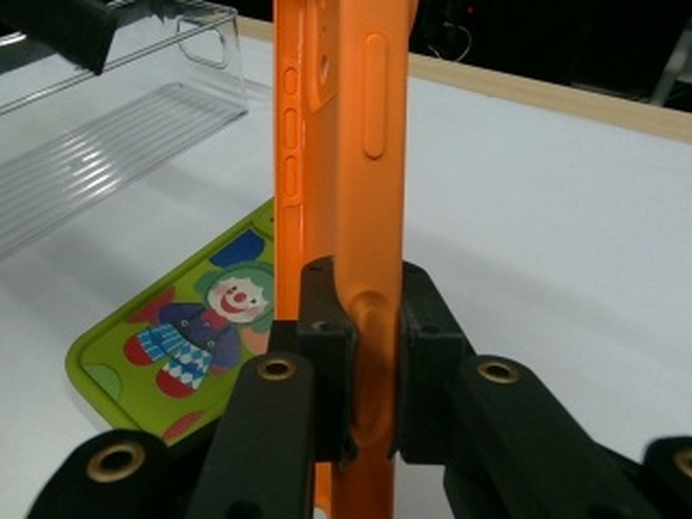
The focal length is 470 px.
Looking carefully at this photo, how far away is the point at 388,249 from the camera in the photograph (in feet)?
0.250

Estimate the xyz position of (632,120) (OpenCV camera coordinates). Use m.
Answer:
(0.229, -0.112, 0.392)

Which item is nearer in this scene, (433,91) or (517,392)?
(517,392)

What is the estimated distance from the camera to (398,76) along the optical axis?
0.072 m

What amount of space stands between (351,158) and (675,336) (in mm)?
205

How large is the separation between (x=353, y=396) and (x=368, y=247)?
25 millimetres

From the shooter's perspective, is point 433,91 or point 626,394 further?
point 433,91

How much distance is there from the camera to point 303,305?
0.080 metres

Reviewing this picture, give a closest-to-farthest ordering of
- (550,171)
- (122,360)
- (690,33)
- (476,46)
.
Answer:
1. (122,360)
2. (550,171)
3. (690,33)
4. (476,46)

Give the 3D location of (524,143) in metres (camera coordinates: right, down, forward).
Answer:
(0.120, -0.078, 0.327)

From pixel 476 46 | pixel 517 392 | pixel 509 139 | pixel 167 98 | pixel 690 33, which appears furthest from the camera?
pixel 476 46

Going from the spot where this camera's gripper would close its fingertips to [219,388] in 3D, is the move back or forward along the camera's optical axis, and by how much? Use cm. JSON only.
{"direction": "forward", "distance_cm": 6.8}

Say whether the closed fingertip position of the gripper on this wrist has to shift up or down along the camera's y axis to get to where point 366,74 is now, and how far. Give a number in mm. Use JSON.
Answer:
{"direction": "up", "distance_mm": 34}

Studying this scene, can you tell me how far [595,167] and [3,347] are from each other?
34.6cm

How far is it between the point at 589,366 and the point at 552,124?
0.206 m

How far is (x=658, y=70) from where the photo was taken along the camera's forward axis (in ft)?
4.423

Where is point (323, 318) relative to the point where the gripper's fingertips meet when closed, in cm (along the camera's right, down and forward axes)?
(-0.5, 0.3, -3.7)

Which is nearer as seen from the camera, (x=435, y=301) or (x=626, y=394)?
(x=435, y=301)

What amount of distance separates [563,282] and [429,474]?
0.395 feet

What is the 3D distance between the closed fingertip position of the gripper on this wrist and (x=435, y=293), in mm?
30

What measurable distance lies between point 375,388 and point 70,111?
377 millimetres

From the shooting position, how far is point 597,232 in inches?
10.29

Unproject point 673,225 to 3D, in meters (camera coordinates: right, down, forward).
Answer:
(0.176, -0.018, 0.264)

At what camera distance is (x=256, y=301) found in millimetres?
212

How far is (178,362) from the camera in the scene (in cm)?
18.9

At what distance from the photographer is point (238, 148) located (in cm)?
32.7

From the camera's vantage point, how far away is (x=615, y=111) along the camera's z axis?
0.402 meters
